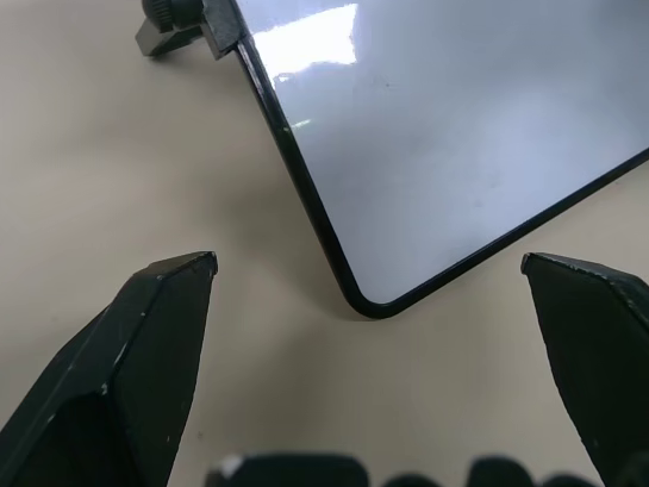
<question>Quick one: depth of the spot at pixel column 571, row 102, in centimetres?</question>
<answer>16.9cm.</answer>
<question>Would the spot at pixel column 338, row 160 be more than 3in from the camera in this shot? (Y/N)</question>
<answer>Y.</answer>
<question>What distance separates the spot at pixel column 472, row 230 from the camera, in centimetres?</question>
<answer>15.7cm.</answer>
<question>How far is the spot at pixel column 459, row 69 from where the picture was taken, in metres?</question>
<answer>0.152m.</answer>
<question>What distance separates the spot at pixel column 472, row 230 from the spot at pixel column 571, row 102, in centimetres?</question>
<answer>6.4cm.</answer>
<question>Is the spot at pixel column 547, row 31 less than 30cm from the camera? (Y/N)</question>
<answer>Y.</answer>
